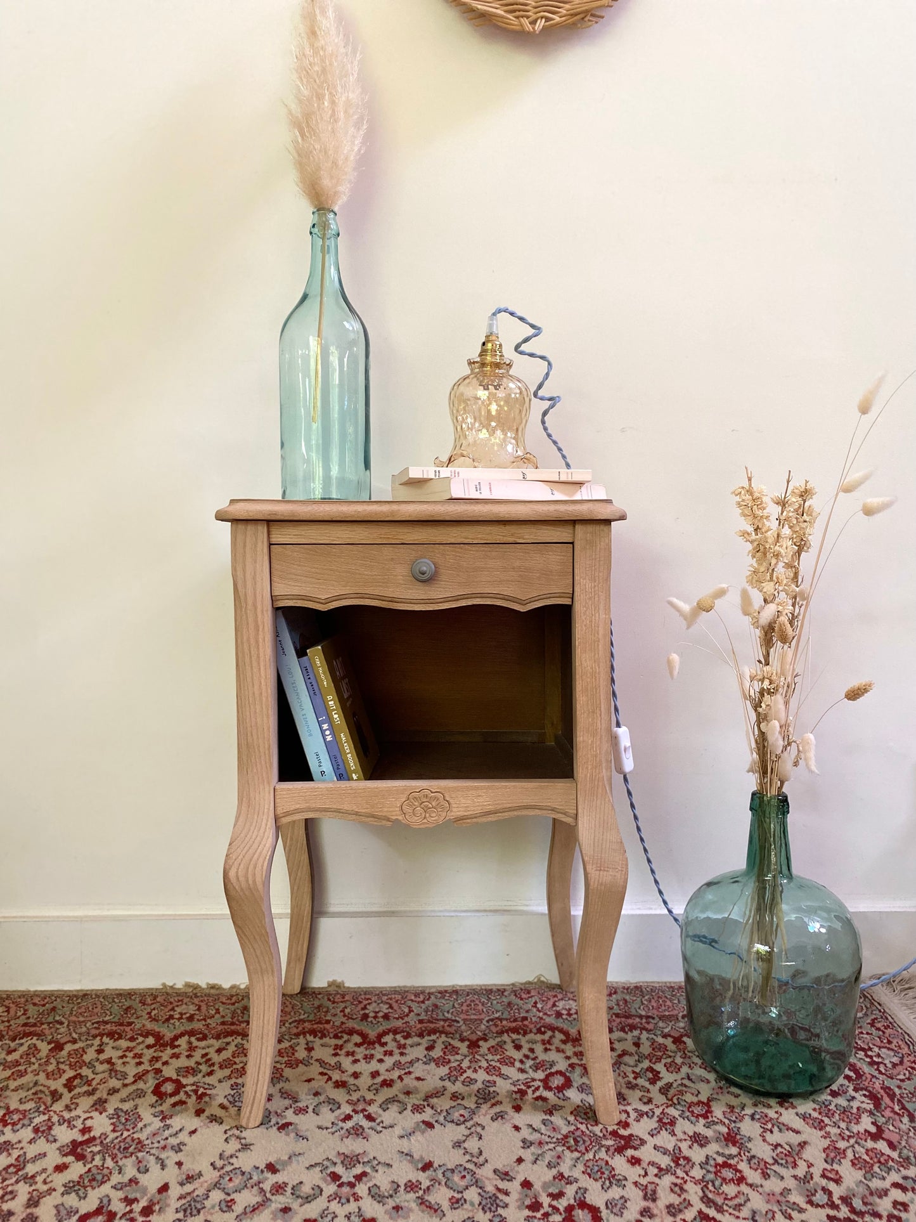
Estimate how far from the lens the dried flower bouquet is. (in metres) Reply in plain English.
=> It's 1.08 meters away.
From this vantage point, how far off is the spot at <629, 411> (metres)? Reply in plain English.
=> Depth: 1.32 meters.
Which sits closer to the camera, the book on shelf at pixel <496, 490> or the blue twisted fabric cord at pixel <541, 383>, in this frame? Reply in plain English.
=> The book on shelf.
What's the spatial distance between the tall green glass bottle at pixel <771, 967> and the book on shelf at pixel <496, 490> (metres)? Reply in plain English.
=> About 0.62 meters.
I'd like the distance from the camera to the tall green glass bottle at pixel <771, 967>. (in metres) Reply in plain English.
=> Depth: 1.12 meters.
Tell me the distance from the viewpoint to the glass table lamp. (in metres) Reply in plain English.
=> Its depth is about 1.19 meters.
What's the straight distance from the dried flower bouquet at pixel <781, 659> over to the blue twisted fabric cord at pixel <541, 383> (metres)? Reply in plain English.
=> Close to 0.43 meters.
